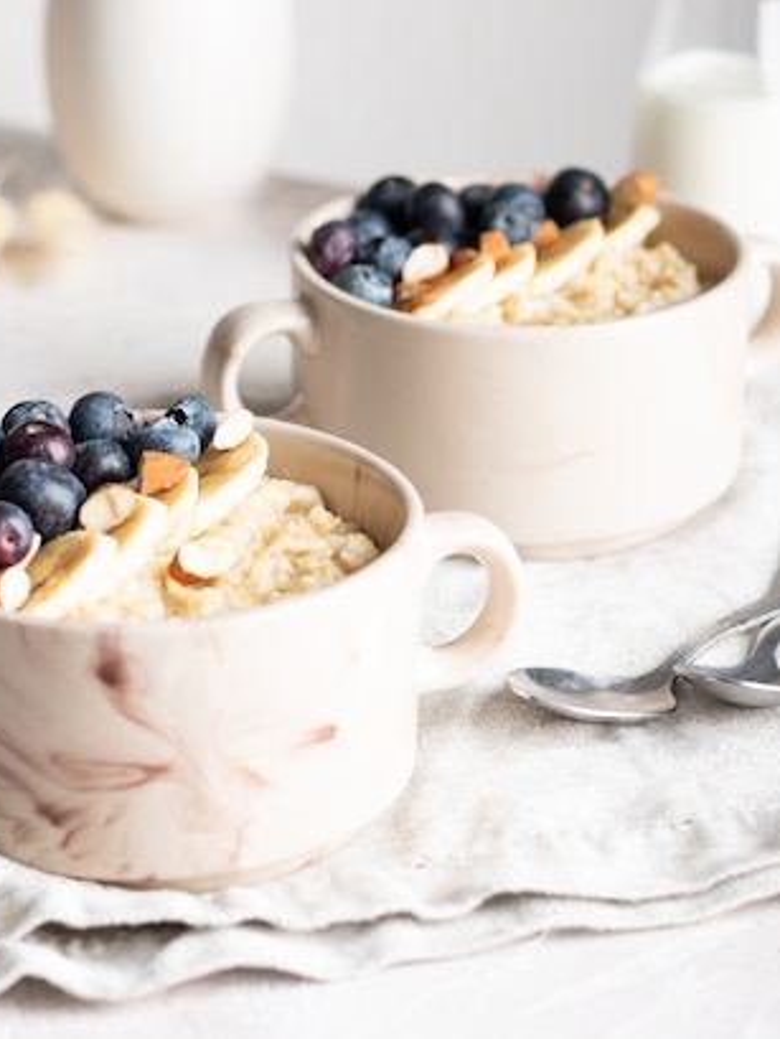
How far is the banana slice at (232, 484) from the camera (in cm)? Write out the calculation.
Opposite edges: (188, 532), (267, 461)
Real size ≈ 2.6 cm
Apparent size = √((267 - 188)² + (532 - 461)²) = 106 px
Focal length ≈ 3680 px
Distance = focal length · real size / apparent size = 3680 · 2.6 / 106 = 90.3 cm
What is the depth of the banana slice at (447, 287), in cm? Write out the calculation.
Opposite edges: (409, 315), (494, 264)
Real size ≈ 2.7 cm
Apparent size = √((494 - 409)² + (315 - 264)²) = 99 px
Distance = focal length · real size / apparent size = 3680 · 2.7 / 99 = 100.4 cm
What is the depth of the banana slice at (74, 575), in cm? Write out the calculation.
Opposite edges: (28, 572), (115, 572)
Real size ≈ 2.0 cm
Apparent size = 115 - 28 = 87 px
Distance = focal length · real size / apparent size = 3680 · 2.0 / 87 = 84.6 cm
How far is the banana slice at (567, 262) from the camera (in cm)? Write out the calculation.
Opposite edges: (530, 292), (602, 222)
Real size ≈ 2.8 cm
Apparent size = √((602 - 530)² + (292 - 222)²) = 100 px
Distance = focal length · real size / apparent size = 3680 · 2.8 / 100 = 103.0 cm
